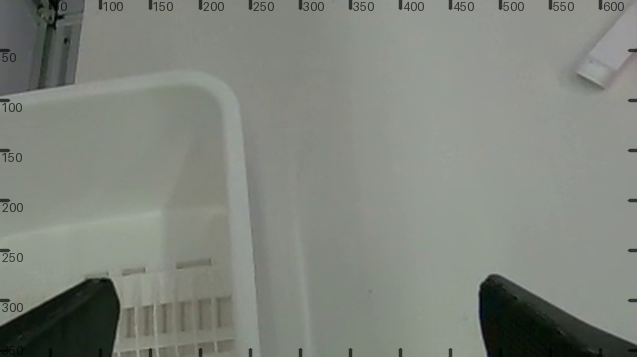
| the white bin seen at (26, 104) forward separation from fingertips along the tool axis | 23.2 centimeters. |
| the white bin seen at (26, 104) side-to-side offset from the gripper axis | Left 17.4 centimeters. |
